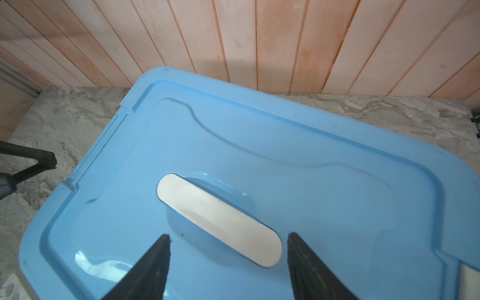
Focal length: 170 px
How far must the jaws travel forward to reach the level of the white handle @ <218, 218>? I'd say 3.3 centimetres.
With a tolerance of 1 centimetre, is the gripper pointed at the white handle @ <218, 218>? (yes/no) no
